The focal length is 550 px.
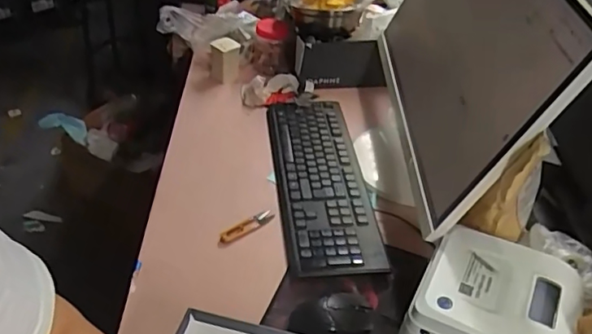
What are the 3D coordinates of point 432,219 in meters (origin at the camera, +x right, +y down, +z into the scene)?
(0.186, 0.072, 0.751)

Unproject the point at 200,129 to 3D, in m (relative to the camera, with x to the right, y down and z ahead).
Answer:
(-0.185, -0.072, 1.065)

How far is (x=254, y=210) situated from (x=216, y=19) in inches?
19.15

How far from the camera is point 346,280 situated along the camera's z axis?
0.805 m

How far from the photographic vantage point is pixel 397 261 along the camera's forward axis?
2.820 ft

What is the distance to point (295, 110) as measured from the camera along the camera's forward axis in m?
1.074

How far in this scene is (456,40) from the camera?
1062 mm

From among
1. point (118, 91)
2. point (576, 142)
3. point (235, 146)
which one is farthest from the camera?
point (118, 91)

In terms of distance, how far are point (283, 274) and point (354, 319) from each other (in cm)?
12.8

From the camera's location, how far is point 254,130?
1054mm

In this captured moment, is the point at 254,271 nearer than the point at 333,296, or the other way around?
the point at 333,296

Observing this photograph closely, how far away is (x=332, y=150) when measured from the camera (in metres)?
0.993

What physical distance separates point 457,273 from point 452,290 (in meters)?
0.028

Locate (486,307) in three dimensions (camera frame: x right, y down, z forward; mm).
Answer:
(228, 168, 656)

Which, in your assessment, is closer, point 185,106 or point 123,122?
point 185,106

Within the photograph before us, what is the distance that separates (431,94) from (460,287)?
615 mm

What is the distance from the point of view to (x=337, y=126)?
1.035m

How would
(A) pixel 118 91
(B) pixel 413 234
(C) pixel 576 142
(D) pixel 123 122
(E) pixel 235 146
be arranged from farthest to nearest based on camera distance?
(A) pixel 118 91 → (D) pixel 123 122 → (E) pixel 235 146 → (B) pixel 413 234 → (C) pixel 576 142

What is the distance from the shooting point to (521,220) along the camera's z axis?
0.817 m

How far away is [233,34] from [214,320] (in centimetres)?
72.2

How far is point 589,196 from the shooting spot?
856 mm

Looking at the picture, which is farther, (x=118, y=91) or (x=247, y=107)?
(x=118, y=91)

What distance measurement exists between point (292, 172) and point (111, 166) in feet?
2.103
